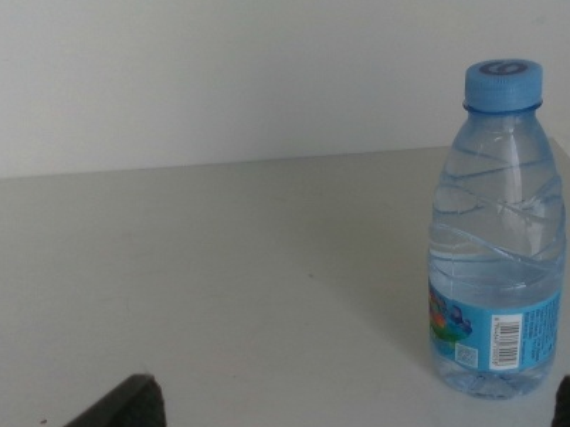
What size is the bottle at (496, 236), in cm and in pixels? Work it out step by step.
True span ≈ 17.0 cm
Opposite edges: (496, 60), (496, 397)
Span in pixels = 397 − 60 = 337 px
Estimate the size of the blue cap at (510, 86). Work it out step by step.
True span ≈ 3.0 cm
Opposite edges: (465, 86), (540, 86)
Span in pixels = 540 − 465 = 75 px
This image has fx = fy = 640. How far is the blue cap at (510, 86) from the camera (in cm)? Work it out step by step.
Distance from the camera = focal length × true span ÷ span in pixels = 640 × 3.0 ÷ 75 = 25.6 cm
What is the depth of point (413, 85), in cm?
60.0
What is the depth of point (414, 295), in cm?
42.9
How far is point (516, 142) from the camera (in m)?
0.28
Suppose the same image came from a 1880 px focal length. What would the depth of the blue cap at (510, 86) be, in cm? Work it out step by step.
Distance from the camera = focal length × true span ÷ span in pixels = 1880 × 3.0 ÷ 75 = 75.2 cm
